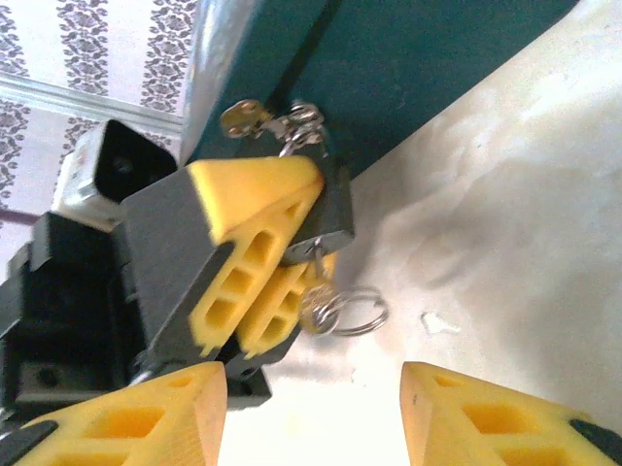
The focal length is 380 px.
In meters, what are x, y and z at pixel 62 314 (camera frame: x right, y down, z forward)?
(-0.074, 0.023, 0.112)

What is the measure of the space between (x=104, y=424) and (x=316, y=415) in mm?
141

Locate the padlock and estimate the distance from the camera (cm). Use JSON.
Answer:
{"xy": [328, 209], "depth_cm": 11.7}

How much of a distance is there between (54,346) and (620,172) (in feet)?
0.502

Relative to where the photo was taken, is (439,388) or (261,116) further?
(261,116)

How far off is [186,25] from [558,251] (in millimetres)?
689

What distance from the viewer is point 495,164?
11.3cm

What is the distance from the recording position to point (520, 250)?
4.04 inches

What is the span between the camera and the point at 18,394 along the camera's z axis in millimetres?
96

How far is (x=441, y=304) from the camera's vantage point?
0.411 ft

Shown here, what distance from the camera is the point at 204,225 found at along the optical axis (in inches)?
4.06

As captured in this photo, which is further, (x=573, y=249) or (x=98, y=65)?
(x=98, y=65)

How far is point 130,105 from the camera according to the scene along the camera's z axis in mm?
818

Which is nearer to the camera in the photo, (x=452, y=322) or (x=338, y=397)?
(x=452, y=322)

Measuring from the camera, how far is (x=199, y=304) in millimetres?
104

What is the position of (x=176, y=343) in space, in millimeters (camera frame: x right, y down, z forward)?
(-37, 29, 105)

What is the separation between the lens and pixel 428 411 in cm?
7.5

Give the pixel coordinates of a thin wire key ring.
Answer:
(355, 313)

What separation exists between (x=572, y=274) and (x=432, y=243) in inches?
1.88
